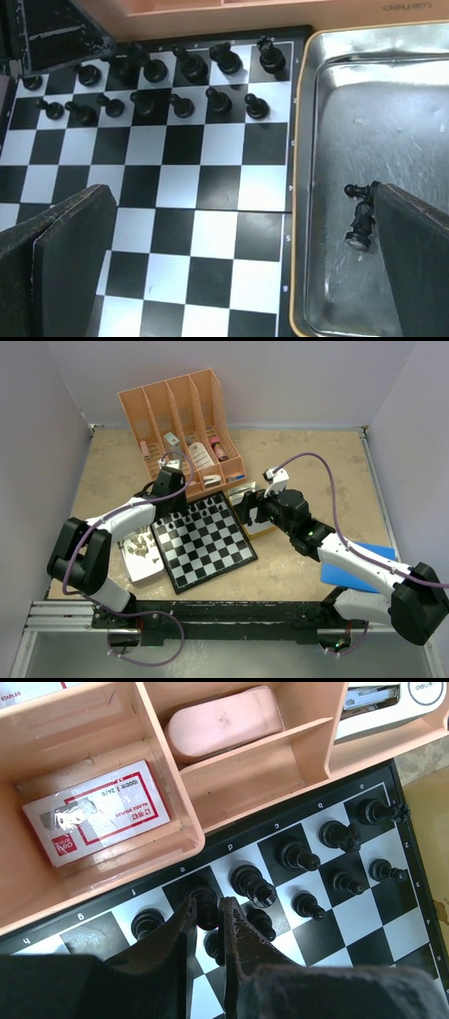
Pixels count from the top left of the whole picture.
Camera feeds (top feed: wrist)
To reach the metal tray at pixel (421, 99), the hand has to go right.
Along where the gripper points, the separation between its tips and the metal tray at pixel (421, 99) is 0.134 m.
